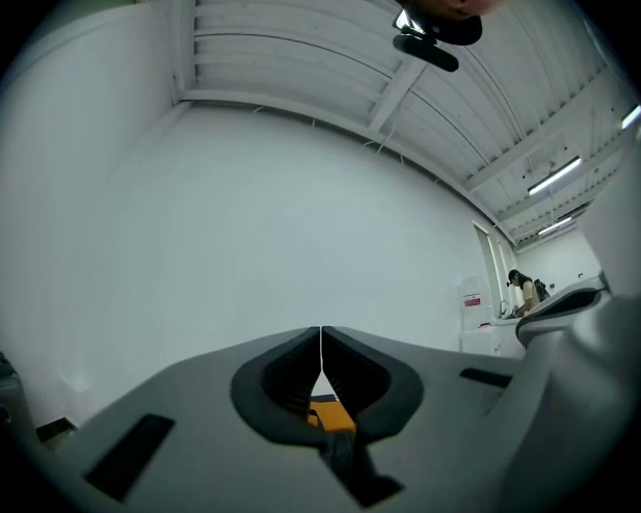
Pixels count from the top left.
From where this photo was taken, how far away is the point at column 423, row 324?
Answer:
91.3cm
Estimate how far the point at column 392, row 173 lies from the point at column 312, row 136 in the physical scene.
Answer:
85.0cm
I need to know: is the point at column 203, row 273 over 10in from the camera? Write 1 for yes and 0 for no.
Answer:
1
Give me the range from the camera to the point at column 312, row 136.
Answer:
117.0cm
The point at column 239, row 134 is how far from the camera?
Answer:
93.1cm
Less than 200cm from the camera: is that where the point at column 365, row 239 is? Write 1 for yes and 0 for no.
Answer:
1
